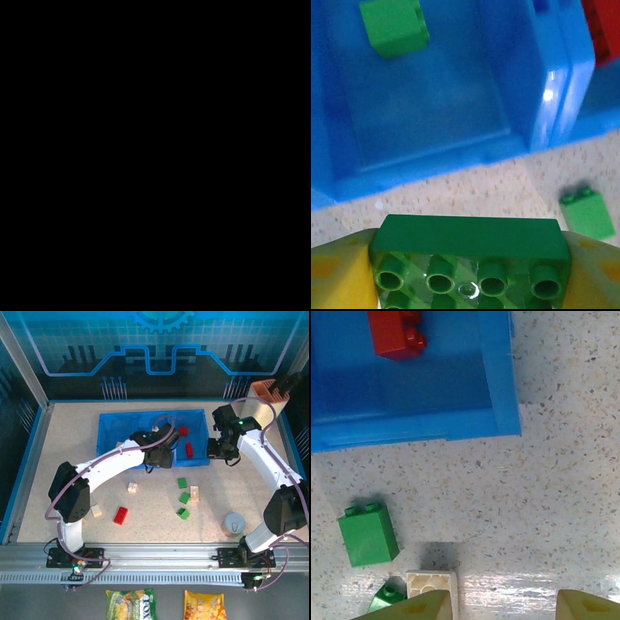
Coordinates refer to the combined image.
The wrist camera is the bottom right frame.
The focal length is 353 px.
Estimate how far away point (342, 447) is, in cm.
20.3
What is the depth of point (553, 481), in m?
0.243
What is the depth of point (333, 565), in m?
0.272
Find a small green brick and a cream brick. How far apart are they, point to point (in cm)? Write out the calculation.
Small green brick: pixel (369, 535), depth ~ 24.8 cm
Cream brick: pixel (430, 583), depth ~ 24.3 cm
Difference across the image ~ 5.5 cm
Depth difference = 24.8 - 24.3 = 0.5 cm
Straight-line distance = sqrt(difference across the image**2 + depth difference**2) = sqrt(5.5**2 + 0.5**2) = 5.5 cm
